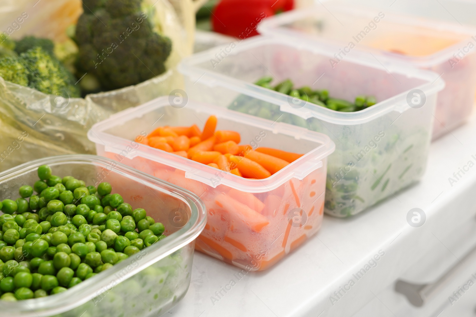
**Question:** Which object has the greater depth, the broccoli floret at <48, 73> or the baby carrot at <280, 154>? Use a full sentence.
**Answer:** Comparing the baby carrot at <280, 154> and the broccoli floret at <48, 73>, the more distant object is the broccoli floret.

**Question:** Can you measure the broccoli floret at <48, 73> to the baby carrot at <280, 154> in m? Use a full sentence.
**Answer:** The estimated distance from the baby carrot at <280, 154> to the broccoli floret at <48, 73> is 0.192m.

